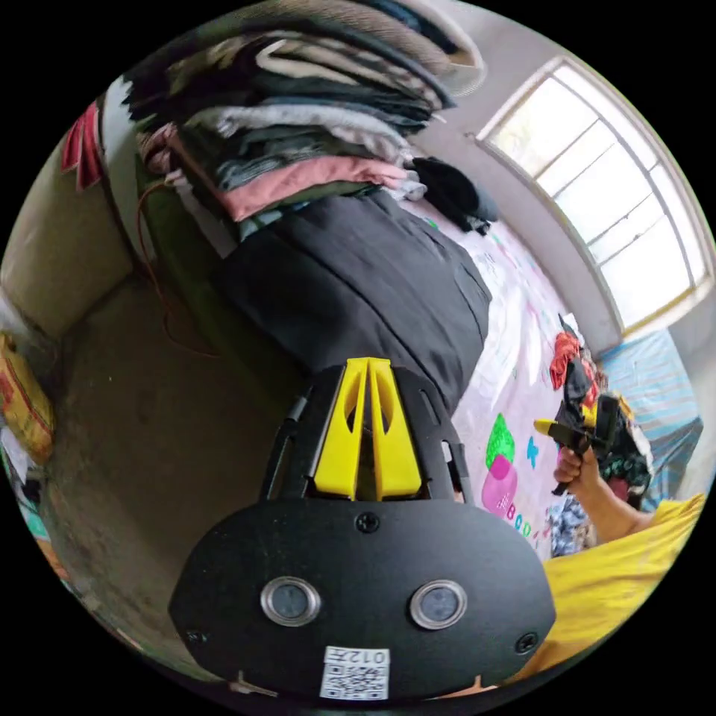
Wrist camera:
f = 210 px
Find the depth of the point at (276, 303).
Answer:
Roughly 30.9 cm from the viewpoint.
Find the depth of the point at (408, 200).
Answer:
Roughly 84.1 cm from the viewpoint.
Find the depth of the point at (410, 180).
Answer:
Roughly 77.9 cm from the viewpoint.
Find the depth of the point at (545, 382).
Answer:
Roughly 76.9 cm from the viewpoint.
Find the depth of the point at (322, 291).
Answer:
Roughly 32.0 cm from the viewpoint.
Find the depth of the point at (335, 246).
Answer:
Roughly 34.8 cm from the viewpoint.
